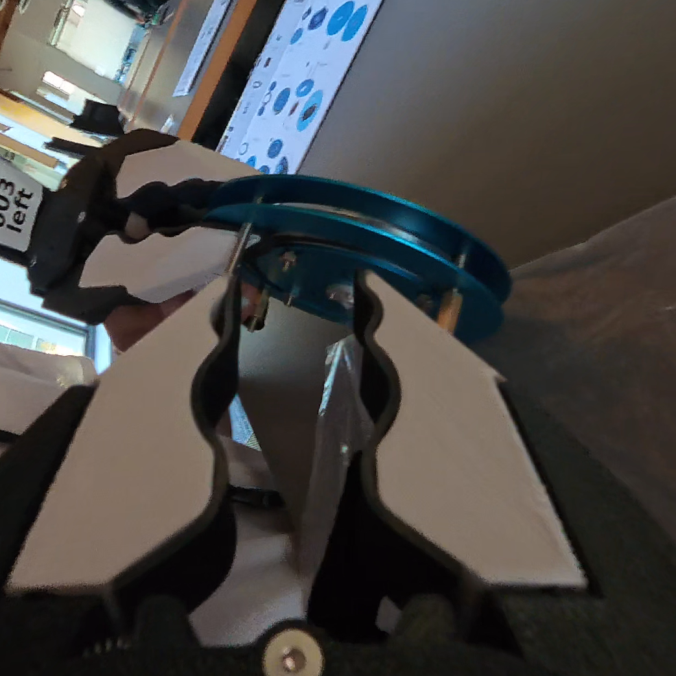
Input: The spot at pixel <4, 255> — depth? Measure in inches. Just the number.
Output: 10.0
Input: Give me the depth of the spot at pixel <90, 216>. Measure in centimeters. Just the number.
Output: 23.2
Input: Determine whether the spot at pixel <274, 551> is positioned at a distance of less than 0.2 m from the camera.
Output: no
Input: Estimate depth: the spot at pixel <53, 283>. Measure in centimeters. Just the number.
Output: 23.5
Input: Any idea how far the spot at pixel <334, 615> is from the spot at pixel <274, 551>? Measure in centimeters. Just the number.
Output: 6.0
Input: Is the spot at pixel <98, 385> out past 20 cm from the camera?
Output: no
